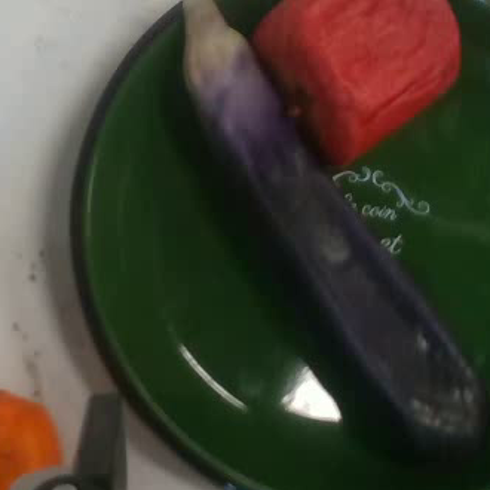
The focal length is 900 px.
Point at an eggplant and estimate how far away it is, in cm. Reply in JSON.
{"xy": [412, 367], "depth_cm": 33.1}
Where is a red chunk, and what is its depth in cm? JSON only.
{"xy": [358, 48], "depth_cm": 32.4}
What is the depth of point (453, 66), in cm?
33.4
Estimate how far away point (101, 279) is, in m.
0.34
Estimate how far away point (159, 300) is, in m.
0.36
